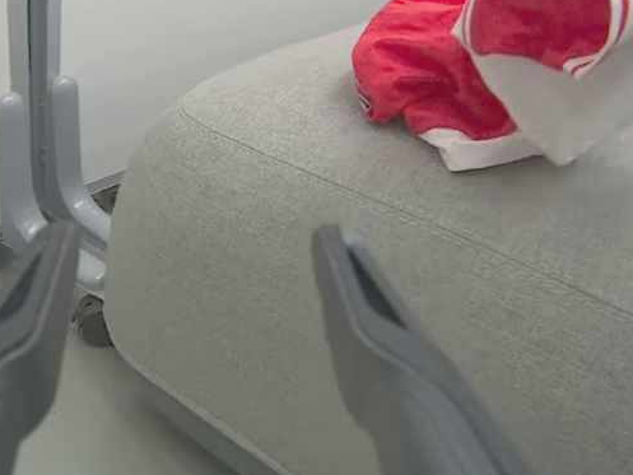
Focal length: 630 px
How far off is point <157, 446> from whoever took this picture?
=> 58.8 centimeters
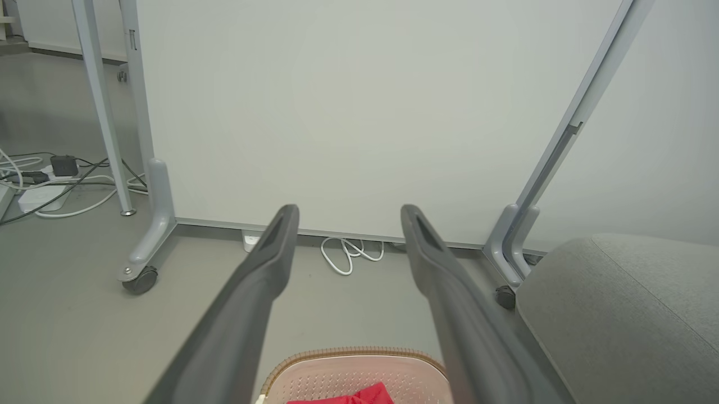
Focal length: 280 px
How far off is point <57, 51> from whoever took this picture?
=> 151.8 centimeters
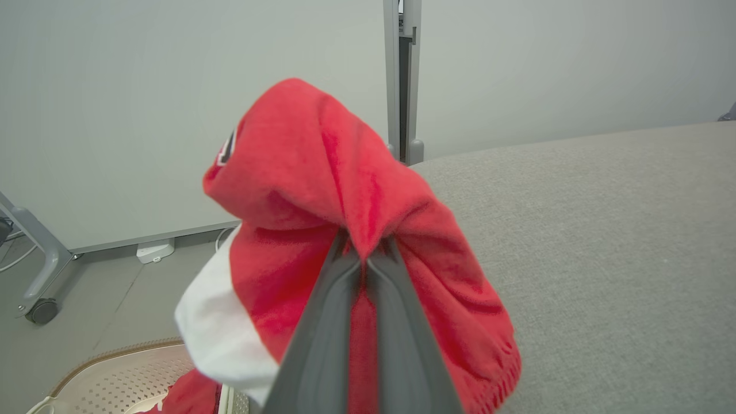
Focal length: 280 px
How far off is point <301, 260> from whoever took this picture?
=> 9.6 centimeters
